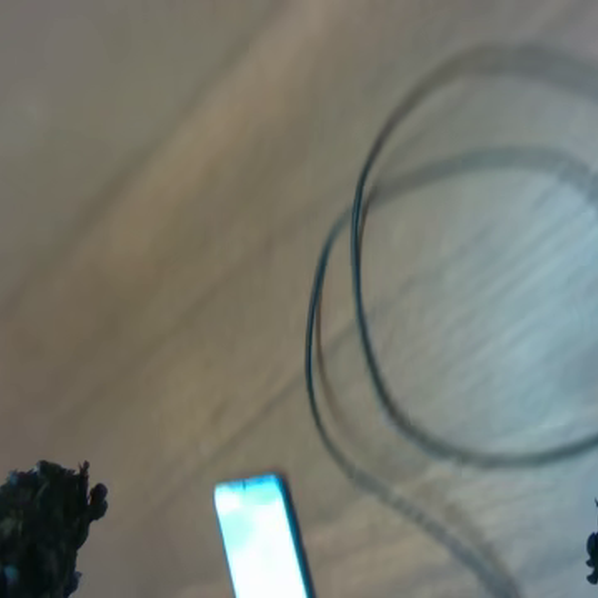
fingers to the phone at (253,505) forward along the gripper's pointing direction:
9.8in.
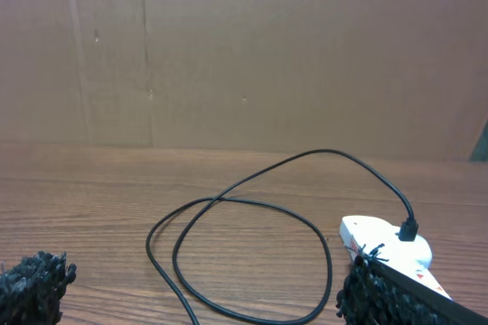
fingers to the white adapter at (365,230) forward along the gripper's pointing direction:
8.5in.
